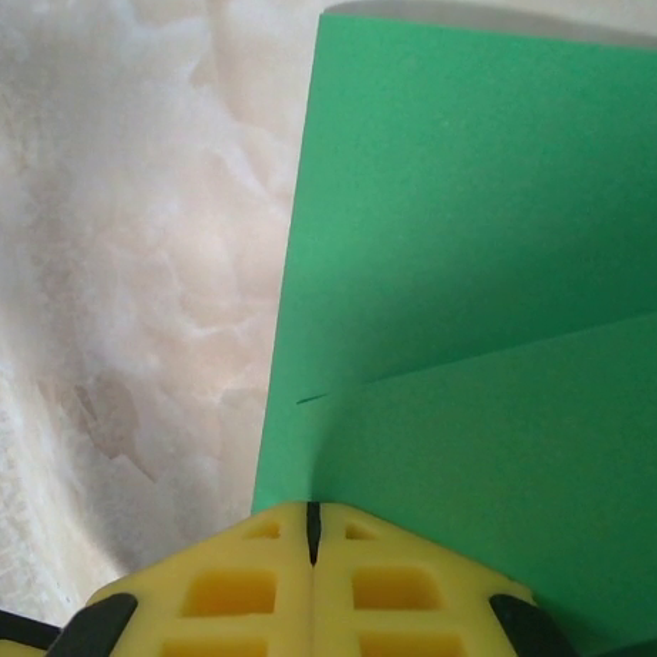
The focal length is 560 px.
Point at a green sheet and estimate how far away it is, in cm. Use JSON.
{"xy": [518, 197], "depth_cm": 5.9}
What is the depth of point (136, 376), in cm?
13.7
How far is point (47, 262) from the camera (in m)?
0.163
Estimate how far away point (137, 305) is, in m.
0.128
